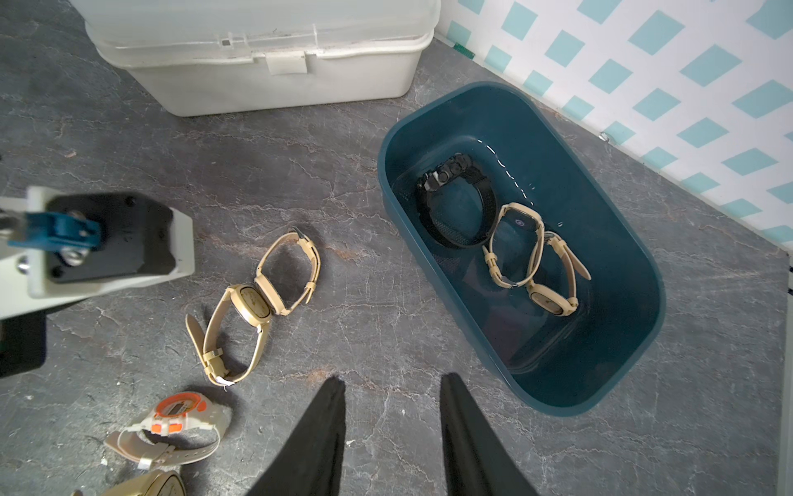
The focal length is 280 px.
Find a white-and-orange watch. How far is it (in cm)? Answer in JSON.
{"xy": [183, 412], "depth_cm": 19.4}
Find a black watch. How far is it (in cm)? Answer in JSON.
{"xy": [461, 166], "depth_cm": 25.1}
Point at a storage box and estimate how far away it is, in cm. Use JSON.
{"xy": [235, 56], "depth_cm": 21.7}
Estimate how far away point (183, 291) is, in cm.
23.5
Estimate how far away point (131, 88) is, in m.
0.27
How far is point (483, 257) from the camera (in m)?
0.28
